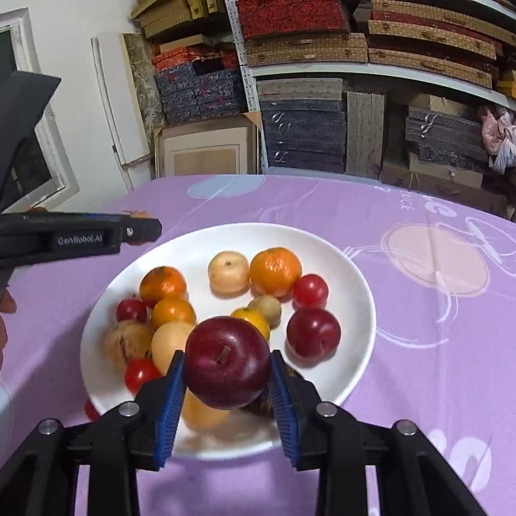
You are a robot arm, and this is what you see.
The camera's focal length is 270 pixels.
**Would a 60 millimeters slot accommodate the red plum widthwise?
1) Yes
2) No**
1

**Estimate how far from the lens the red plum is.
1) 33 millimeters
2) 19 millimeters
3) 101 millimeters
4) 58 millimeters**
3

